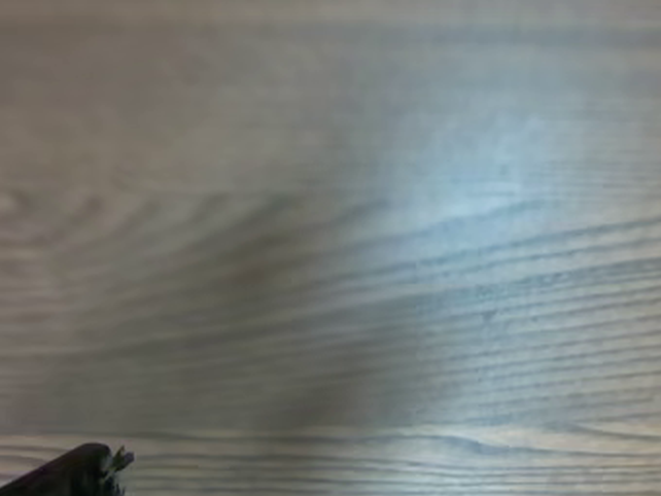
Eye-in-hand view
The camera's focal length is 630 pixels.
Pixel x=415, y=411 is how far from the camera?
Approximately 328 mm
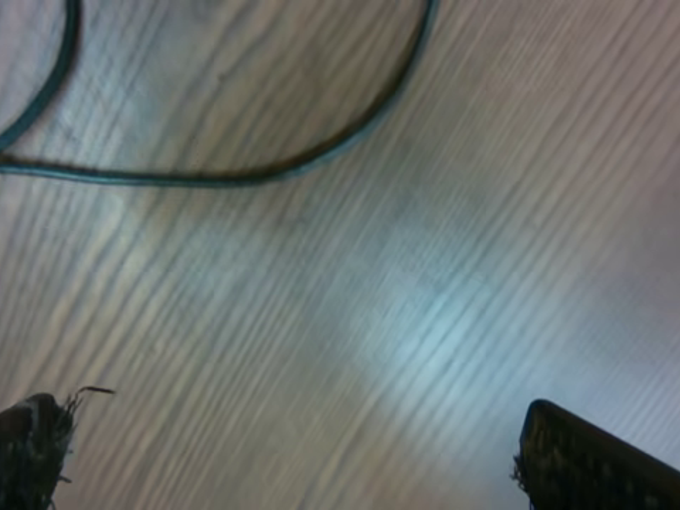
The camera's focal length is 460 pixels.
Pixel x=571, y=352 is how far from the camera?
Approximately 285 mm
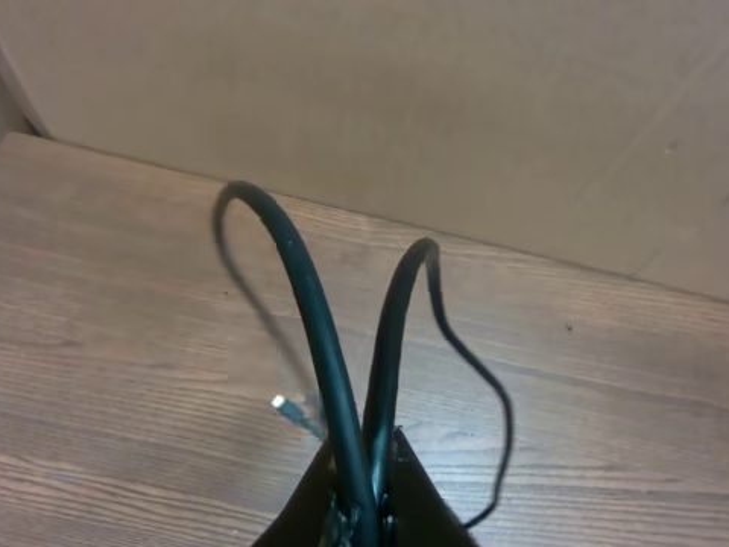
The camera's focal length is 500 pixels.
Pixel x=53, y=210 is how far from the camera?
Approximately 623 mm
